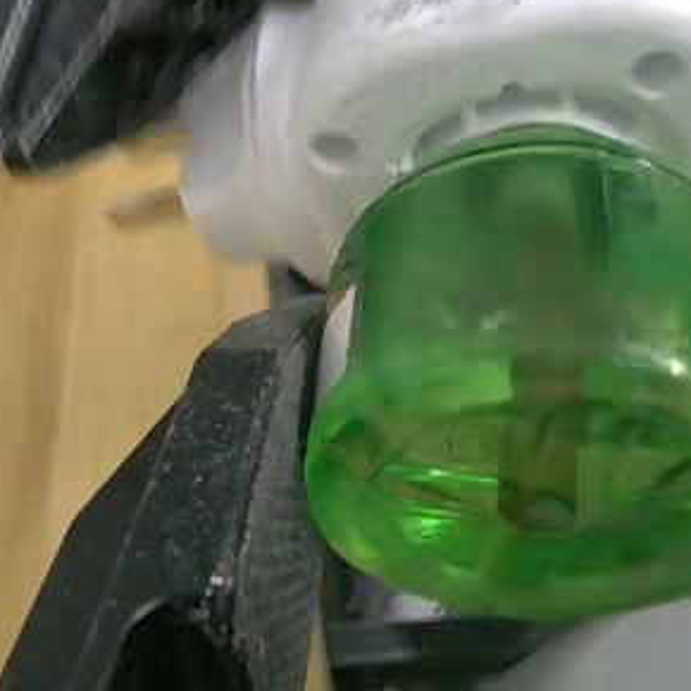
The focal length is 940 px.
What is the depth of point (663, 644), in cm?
38.5
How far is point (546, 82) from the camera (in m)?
0.089
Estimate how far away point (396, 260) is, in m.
0.080
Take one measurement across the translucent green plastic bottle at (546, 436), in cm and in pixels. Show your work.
Actual size ~ 4.5 cm
Opposite edges: (481, 142), (586, 614)
Size in pixels = sqrt((586 - 481)**2 + (614 - 142)**2) = 484 px
